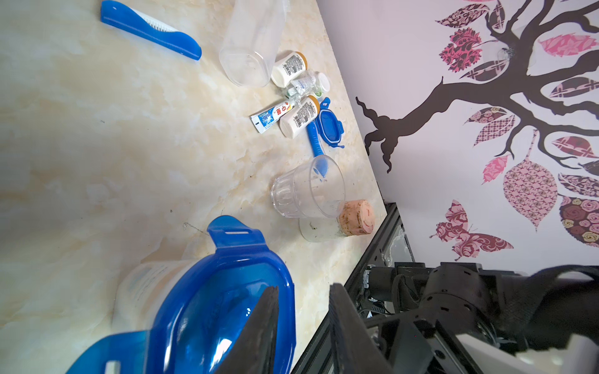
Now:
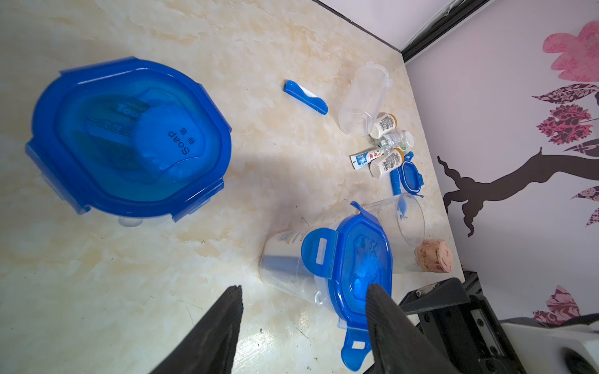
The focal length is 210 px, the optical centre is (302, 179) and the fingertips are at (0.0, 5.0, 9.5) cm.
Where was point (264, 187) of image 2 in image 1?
[94, 201]
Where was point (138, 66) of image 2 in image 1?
out of view
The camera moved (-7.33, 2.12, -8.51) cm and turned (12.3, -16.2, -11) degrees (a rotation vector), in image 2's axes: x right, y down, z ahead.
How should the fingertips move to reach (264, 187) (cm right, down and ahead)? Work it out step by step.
Match in image 1: (94, 201)
Lens distortion: small
With the camera's turn undone = (94, 201) rotated by (-12.3, 16.2, 11) degrees = (180, 210)
Shift in x = 180 − 264 = -84 px
Pixels from centre = 180 − 302 = -122 px
Depth = (focal length × move right − pixels from centre × move ahead) / shift = (210 × (-7.33) − (-122) × (-8.51)) / (-84) = (-1539.3 − 1038.22) / (-84) = -2577.52 / (-84) = 30.7 cm
Right of the camera = (x − centre x) × depth / focal length = (264 − 302) × 30.7 / 210 = -5.6 cm
Down from the camera = (y − centre y) × depth / focal length = (187 − 179) × 30.7 / 210 = 1.2 cm
From the fingertips = (right, down, depth) − fingertips = (-5.6, 1.2, 30.7) − (0.0, 5.0, 9.5) = (-5.6, -3.8, 21.2) cm
Would the fingertips close on that exact spot? no
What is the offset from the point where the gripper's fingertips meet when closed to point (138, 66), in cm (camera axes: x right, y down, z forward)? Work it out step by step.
Match in image 1: out of view, so can't triangulate
Depth by eye ≈ 11.7 cm
Right of the camera ≈ -9.2 cm
Down from the camera ≈ -5.9 cm
From the fingertips = (right, down, depth) − fingertips = (-9.2, -5.9, 11.7) − (0.0, 5.0, 9.5) = (-9.2, -10.9, 2.2) cm
Would the fingertips close on that exact spot? no
